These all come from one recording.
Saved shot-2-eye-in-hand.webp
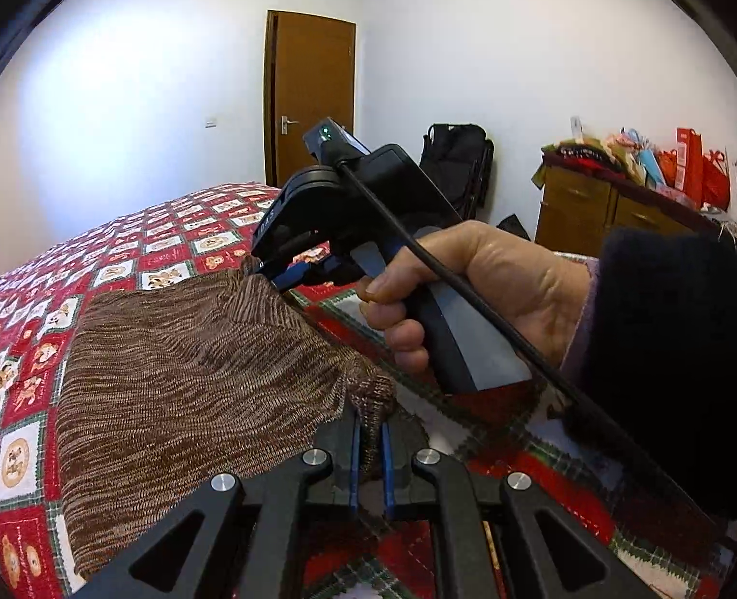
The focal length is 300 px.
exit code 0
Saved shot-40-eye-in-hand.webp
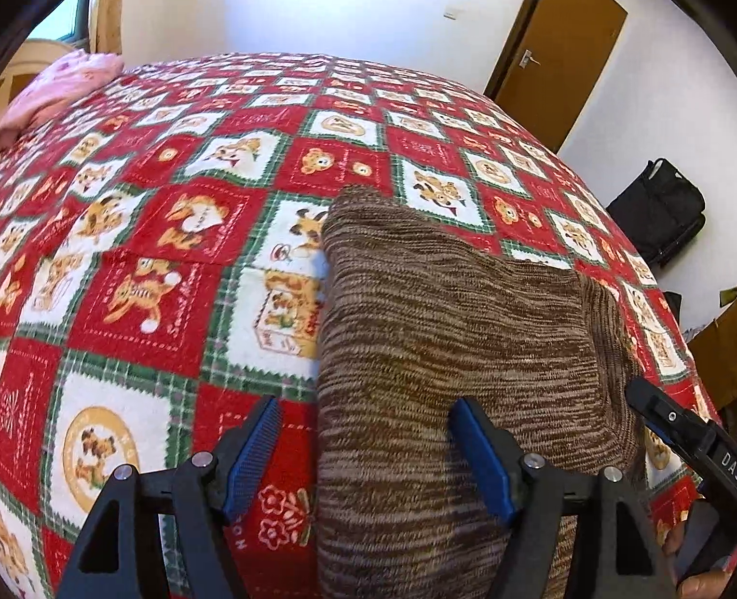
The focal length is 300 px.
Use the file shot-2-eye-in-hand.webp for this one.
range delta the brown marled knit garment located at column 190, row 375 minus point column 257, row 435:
2.7cm.
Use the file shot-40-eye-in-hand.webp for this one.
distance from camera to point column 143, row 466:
6.5cm.
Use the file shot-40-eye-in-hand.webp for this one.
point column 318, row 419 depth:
8.8cm.
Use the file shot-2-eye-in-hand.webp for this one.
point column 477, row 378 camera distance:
11.7cm.
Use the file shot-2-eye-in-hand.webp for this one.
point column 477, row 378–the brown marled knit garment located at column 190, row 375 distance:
15.8cm.
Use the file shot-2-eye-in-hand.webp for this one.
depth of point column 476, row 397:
16.2cm.
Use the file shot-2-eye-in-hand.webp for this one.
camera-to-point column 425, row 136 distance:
185.5cm.
